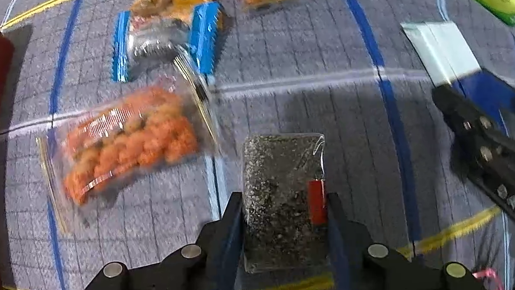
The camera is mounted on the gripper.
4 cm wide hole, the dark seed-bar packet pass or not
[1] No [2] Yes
2
